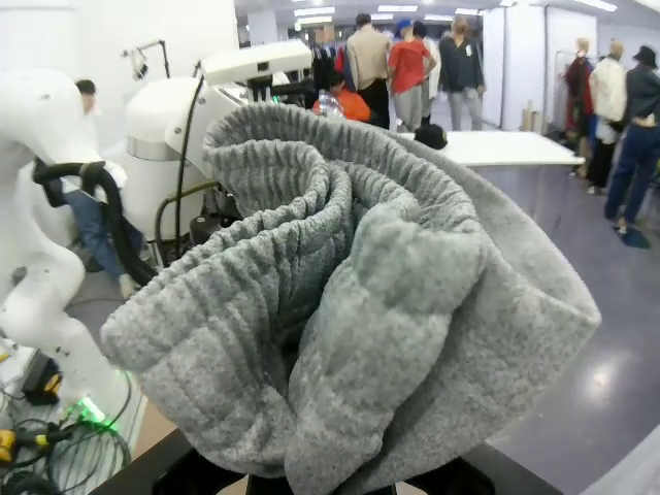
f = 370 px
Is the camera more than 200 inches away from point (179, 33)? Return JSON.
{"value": false}
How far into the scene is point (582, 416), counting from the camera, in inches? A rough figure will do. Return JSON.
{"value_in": 51}
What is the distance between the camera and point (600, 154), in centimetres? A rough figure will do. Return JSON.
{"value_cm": 303}
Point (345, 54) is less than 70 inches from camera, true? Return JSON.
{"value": false}
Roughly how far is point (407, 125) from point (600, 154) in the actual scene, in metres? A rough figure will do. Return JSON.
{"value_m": 2.10}
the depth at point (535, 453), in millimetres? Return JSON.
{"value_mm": 1218}
